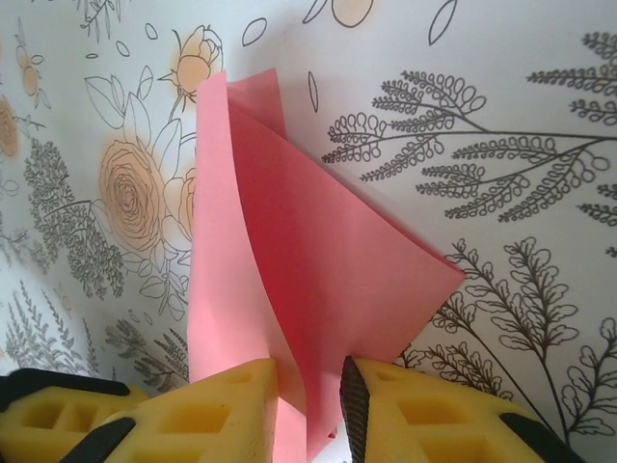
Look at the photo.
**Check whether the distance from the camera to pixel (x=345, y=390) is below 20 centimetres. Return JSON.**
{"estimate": true}

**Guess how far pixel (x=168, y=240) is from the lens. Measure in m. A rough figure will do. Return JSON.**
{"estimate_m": 0.12}

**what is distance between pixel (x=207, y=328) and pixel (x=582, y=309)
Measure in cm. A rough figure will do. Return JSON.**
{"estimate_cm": 9}

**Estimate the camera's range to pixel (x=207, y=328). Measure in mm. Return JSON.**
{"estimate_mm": 109}

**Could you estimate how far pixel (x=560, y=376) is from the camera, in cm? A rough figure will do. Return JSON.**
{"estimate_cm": 7}

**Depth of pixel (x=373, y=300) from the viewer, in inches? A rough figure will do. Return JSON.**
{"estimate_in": 3}

